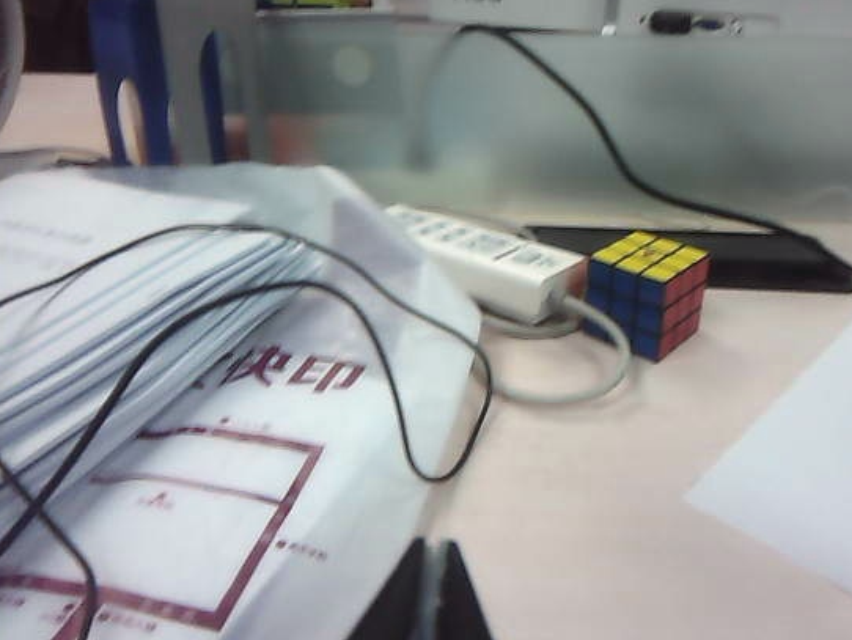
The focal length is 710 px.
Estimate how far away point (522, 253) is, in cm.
49.3
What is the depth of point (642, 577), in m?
0.302
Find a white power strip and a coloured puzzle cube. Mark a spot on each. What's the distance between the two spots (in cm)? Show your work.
White power strip: pixel (513, 275), depth ≈ 46.7 cm
Coloured puzzle cube: pixel (645, 279), depth ≈ 43.5 cm
Offset across the image ≈ 8.0 cm
Depth offset = 46.7 − 43.5 = 3.2 cm
Distance = √(offset across the image² + depth offset²) = √(8.0² + 3.2²) = 8.6 cm
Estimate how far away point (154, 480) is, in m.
0.309
